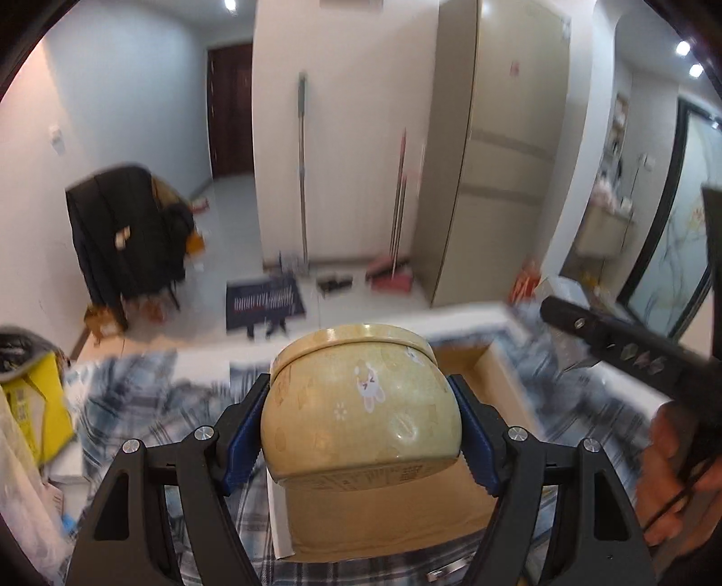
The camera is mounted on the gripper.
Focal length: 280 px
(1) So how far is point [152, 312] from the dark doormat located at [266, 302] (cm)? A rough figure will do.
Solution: Just about 73 centimetres.
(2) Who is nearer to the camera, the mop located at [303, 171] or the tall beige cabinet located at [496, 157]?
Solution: The tall beige cabinet is nearer the lens.
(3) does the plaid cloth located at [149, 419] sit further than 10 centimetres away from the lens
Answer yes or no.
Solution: yes
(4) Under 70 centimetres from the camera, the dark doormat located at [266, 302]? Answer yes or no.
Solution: no
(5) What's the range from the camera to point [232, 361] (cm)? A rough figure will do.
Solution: Around 30 centimetres.
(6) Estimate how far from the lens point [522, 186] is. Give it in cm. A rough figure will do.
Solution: 105 centimetres from the camera.
